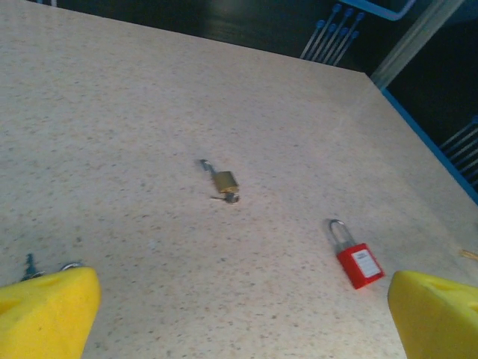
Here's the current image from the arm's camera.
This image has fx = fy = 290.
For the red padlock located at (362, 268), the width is 0.041 m.
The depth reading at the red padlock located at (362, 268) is 0.337 m.
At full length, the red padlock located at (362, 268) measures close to 0.093 m.
